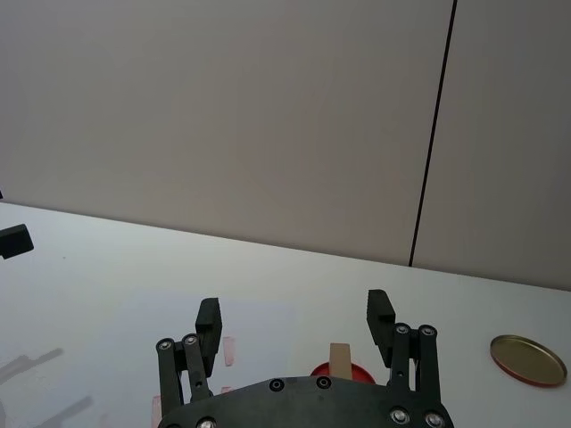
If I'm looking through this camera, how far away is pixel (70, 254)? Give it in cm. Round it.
55 cm
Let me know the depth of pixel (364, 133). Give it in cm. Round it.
54 cm
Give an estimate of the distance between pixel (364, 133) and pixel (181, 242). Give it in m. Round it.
0.35 m
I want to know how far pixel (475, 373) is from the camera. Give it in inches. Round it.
16 in
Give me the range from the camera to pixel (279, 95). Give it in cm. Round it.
55 cm
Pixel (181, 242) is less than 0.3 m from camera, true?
No
